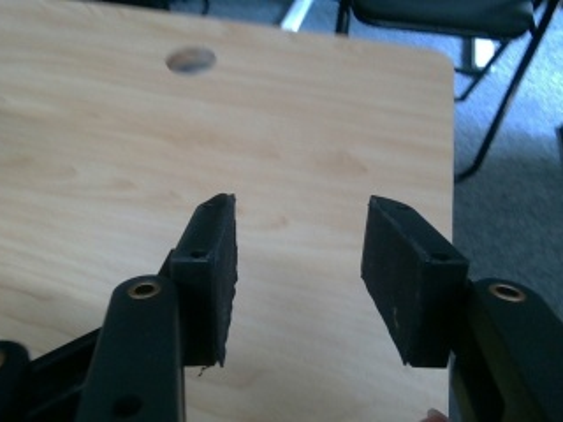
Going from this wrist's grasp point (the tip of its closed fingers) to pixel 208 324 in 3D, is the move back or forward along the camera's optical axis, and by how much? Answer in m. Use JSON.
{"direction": "back", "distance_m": 0.038}

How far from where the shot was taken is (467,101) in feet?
4.215

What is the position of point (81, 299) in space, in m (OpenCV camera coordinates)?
(-0.119, 0.053, 0.221)

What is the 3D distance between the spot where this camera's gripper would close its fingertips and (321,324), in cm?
12.1

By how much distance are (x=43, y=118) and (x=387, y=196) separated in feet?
0.967

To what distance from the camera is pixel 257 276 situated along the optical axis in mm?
234

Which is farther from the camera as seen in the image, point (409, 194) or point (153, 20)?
point (153, 20)

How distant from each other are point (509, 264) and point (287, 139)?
83.1cm

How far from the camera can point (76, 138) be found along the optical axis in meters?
0.307

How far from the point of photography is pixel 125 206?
0.264 metres

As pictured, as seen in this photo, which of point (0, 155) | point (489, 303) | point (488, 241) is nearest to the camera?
point (489, 303)

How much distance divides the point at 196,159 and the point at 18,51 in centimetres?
26.1

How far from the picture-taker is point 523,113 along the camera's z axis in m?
1.253

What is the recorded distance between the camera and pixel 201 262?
0.071m

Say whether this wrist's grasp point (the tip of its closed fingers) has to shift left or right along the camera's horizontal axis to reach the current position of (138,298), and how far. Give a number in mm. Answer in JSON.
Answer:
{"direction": "left", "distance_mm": 28}

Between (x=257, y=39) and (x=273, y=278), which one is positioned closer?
(x=273, y=278)

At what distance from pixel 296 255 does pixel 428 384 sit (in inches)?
3.94

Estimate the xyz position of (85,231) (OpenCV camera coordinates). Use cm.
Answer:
(-13.3, 1.4, 25.1)

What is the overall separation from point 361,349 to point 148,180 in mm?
186

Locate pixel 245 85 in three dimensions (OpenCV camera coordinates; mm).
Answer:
(-34, -116, 352)

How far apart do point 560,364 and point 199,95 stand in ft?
1.095

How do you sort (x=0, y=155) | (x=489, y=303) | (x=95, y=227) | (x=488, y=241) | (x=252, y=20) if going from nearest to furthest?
(x=489, y=303), (x=95, y=227), (x=0, y=155), (x=488, y=241), (x=252, y=20)

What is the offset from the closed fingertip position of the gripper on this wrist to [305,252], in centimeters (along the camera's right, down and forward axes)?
(1.1, 2.0, 13.3)

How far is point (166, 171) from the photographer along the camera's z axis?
0.938 ft

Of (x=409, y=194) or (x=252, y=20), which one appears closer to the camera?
(x=409, y=194)

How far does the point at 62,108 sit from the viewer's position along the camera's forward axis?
33.0 cm

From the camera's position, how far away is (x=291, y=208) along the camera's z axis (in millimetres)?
267
